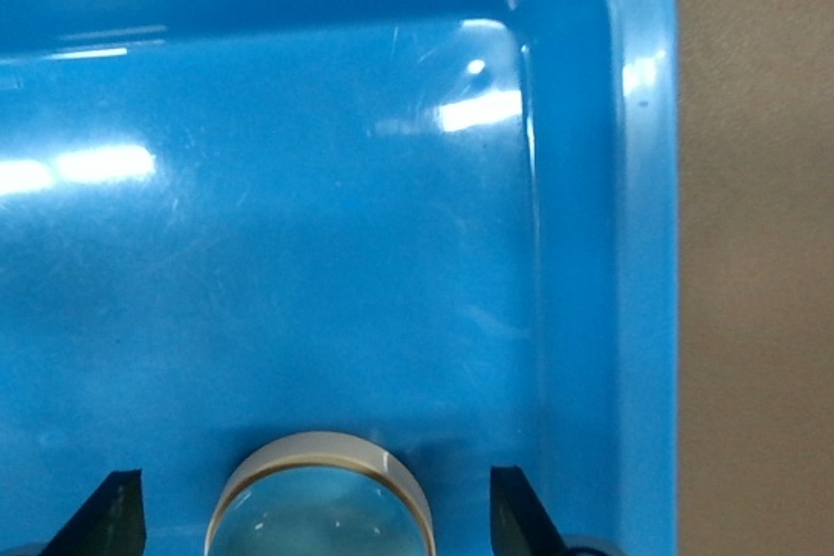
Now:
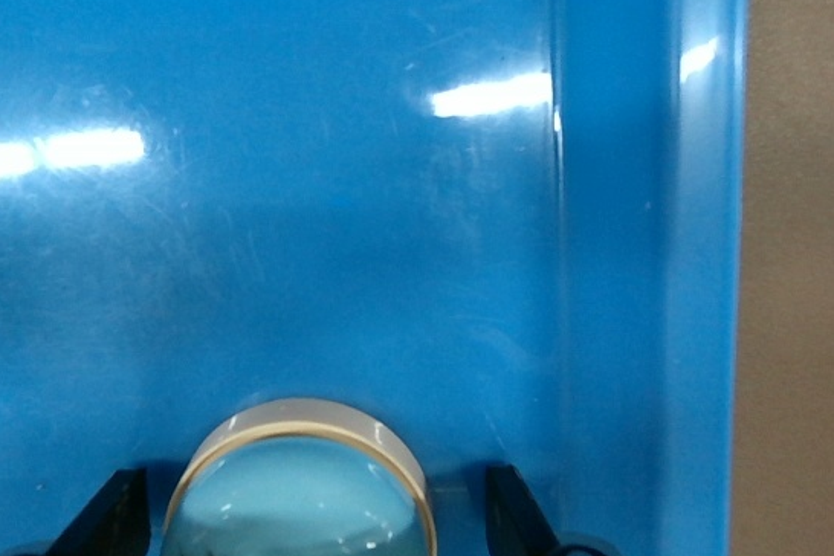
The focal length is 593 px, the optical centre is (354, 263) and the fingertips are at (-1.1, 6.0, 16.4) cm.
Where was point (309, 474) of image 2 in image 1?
[327, 499]
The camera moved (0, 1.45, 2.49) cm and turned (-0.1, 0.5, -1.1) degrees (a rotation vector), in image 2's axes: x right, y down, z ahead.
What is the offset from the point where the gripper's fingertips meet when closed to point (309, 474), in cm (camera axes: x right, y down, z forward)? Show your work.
Match in image 1: (327, 499)
Lens distortion: small
With the camera's turn undone = (327, 499) rotated by (0.1, -0.5, 1.1) degrees = (317, 497)
Parallax in y = 497 - 474 = 23 px
Pixels from centre = 497 - 263 = 234 px
Depth = (focal length × move down - pixels from centre × move ahead) / parallax = (593 × 1.45 - 234 × 2.49) / 23 = (859.85 - 582.66) / 23 = 277.19 / 23 = 12.1 cm
Right of the camera = (x - centre x) × depth / focal length = (309 - 354) × 12.1 / 593 = -0.9 cm
Down from the camera = (y - centre y) × depth / focal length = (474 - 263) × 12.1 / 593 = 4.3 cm
From the fingertips = (right, down, depth) - fingertips = (-0.9, 4.3, 12.1) - (-1.1, 6.0, 16.4) = (0.2, -1.7, -4.3) cm
Between the fingers? no
